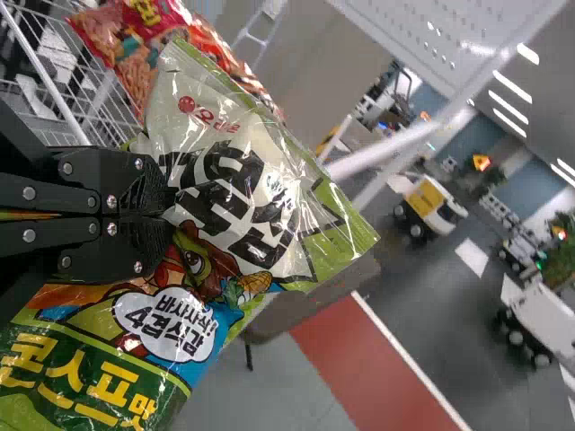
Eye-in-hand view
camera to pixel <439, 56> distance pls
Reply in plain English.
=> Somewhere near 472 mm.
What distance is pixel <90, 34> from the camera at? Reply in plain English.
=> 689 mm.
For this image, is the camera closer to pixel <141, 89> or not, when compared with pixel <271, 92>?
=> yes
